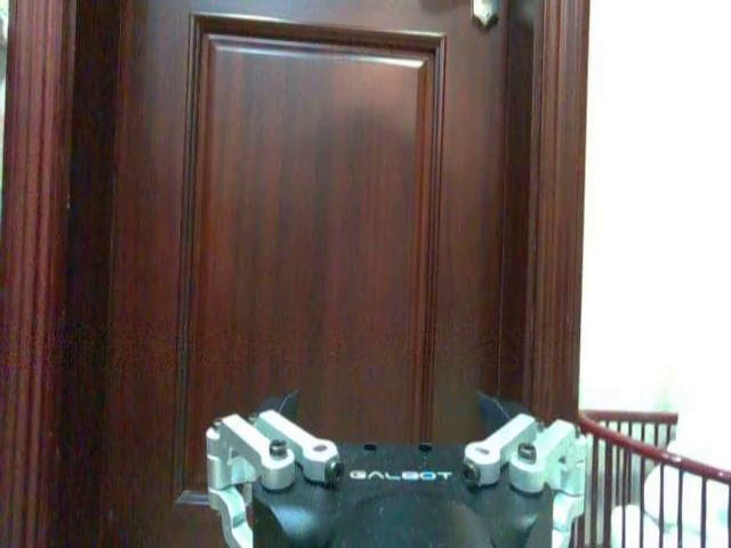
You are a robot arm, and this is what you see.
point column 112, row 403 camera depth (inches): 24.6
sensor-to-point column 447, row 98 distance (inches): 26.5
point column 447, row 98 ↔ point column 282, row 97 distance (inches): 11.6
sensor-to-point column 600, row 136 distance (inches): 23.0
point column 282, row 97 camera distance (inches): 25.8
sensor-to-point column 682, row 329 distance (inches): 23.1
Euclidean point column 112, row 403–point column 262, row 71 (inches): 19.7
